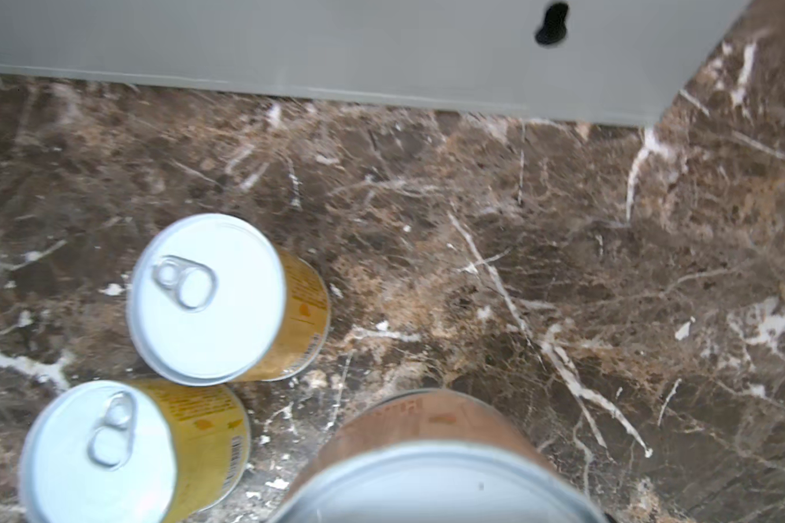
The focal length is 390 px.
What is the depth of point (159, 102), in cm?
26.2
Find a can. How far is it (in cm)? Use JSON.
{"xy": [227, 316], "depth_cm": 17.9}
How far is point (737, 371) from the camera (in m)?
0.216
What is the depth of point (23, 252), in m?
0.258
